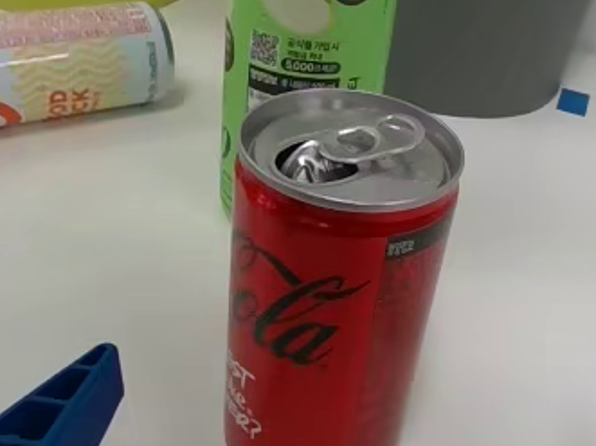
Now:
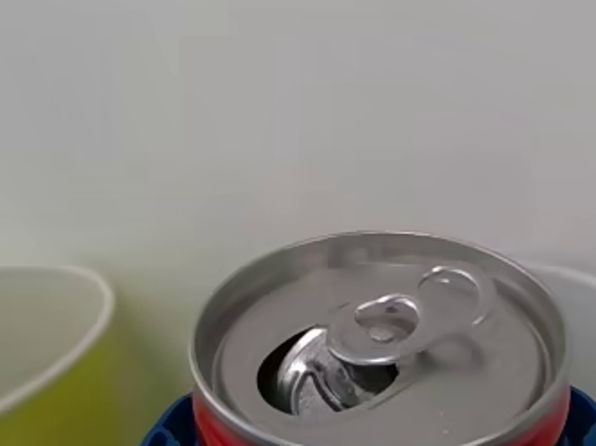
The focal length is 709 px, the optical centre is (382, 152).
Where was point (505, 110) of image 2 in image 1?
out of view
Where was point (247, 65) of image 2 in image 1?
out of view
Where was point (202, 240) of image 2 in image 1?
out of view
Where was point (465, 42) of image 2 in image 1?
out of view
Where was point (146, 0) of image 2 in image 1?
out of view
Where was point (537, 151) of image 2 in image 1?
out of view
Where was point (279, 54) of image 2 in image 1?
out of view
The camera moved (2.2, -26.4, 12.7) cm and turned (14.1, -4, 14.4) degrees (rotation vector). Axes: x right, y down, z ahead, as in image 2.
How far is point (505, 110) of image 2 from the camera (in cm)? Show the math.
Match in image 1: out of view, so can't triangulate
Depth ≈ 35.7 cm
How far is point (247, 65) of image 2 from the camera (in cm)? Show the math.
Match in image 1: out of view, so can't triangulate
Depth ≈ 38.7 cm
